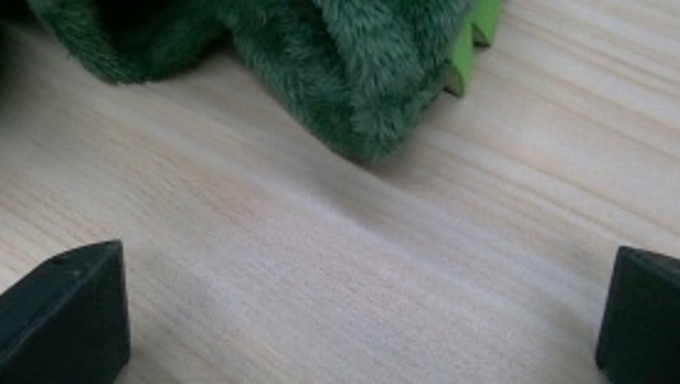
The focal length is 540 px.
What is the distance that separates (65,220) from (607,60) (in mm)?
136

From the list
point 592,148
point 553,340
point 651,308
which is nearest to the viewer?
point 651,308

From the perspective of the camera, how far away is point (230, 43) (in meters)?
0.139

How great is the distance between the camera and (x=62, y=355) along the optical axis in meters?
0.065

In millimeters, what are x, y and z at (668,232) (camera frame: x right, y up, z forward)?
(69, -9, 117)

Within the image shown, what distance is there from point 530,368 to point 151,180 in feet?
0.285

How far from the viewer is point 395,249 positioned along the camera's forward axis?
0.111m

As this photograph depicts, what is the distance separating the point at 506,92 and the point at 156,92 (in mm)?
85

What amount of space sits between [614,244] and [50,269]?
0.107 meters

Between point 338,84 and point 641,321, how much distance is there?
68 mm

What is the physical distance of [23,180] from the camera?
115 millimetres

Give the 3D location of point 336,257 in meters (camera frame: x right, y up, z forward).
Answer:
(-0.001, -0.014, 0.109)

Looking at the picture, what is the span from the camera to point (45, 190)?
4.49 inches

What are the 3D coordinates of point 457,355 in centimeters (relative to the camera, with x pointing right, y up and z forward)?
(2.2, -3.1, 10.0)

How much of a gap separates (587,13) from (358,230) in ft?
0.303

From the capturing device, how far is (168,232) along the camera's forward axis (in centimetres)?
11.0

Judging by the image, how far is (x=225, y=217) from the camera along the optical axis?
11.3 centimetres

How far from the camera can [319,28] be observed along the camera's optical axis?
0.114 m

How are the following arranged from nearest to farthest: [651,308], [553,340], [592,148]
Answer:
[651,308] < [553,340] < [592,148]

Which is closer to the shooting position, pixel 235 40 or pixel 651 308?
pixel 651 308

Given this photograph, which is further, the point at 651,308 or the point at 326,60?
the point at 326,60

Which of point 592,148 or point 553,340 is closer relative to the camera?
point 553,340

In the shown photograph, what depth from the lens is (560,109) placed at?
133 millimetres
